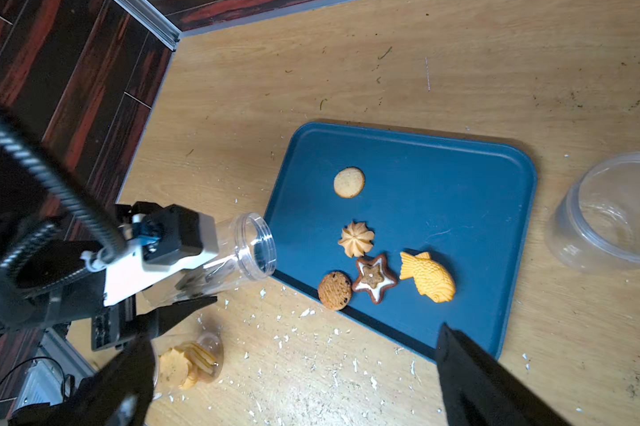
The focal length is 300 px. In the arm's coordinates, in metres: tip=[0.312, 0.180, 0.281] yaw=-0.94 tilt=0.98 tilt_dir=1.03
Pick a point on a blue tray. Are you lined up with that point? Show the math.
Blue tray: pixel (445, 199)
Spot straight below the gripper: (423, 329)
Offset right in the picture ≈ 0.043 m
Offset up in the picture ≈ 0.126 m
Picture right, in the arm's axes = (cos(yaw), sin(yaw)) = (cos(-0.94), sin(-0.94)) = (0.590, -0.808)
Picture up, in the arm's axes = (-sin(yaw), cos(yaw)) = (0.808, 0.590)
Move = offset right · picture right + offset up · picture up = 0.043 · (0.590, -0.808) + 0.126 · (0.808, 0.590) = (0.127, 0.040) m
Goal = tip + move = (0.312, 0.180) + (0.127, 0.040) = (0.439, 0.220) m
Distance to move = √(0.127² + 0.040²) = 0.133 m
Lined up (within 0.02 m)? 0.133 ≥ 0.02, so no
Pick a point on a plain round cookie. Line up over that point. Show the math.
Plain round cookie: pixel (350, 177)
Spot straight below the gripper: (423, 329)
Offset right in the picture ≈ -0.062 m
Offset up in the picture ≈ 0.171 m
Picture right, in the arm's axes = (cos(yaw), sin(yaw)) = (cos(-0.94), sin(-0.94)) = (0.590, -0.808)
Picture up, in the arm's axes = (-sin(yaw), cos(yaw)) = (0.808, 0.590)
Move = offset right · picture right + offset up · picture up = -0.062 · (0.590, -0.808) + 0.171 · (0.808, 0.590) = (0.102, 0.151) m
Goal = tip + move = (0.312, 0.180) + (0.102, 0.151) = (0.414, 0.331) m
Distance to move = √(0.102² + 0.151²) = 0.182 m
Lined up to begin with (within 0.02 m)? 0.182 ≥ 0.02, so no
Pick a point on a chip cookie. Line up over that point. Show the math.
Chip cookie: pixel (336, 286)
Spot straight below the gripper: (423, 329)
Offset right in the picture ≈ -0.090 m
Offset up in the picture ≈ 0.042 m
Picture right, in the arm's axes = (cos(yaw), sin(yaw)) = (cos(-0.94), sin(-0.94)) = (0.590, -0.808)
Picture up, in the arm's axes = (-sin(yaw), cos(yaw)) = (0.808, 0.590)
Move = offset right · picture right + offset up · picture up = -0.090 · (0.590, -0.808) + 0.042 · (0.808, 0.590) = (-0.019, 0.098) m
Goal = tip + move = (0.312, 0.180) + (-0.019, 0.098) = (0.293, 0.278) m
Distance to move = √((-0.019)² + 0.098²) = 0.100 m
Lined up to begin with (within 0.02 m)? 0.100 ≥ 0.02, so no
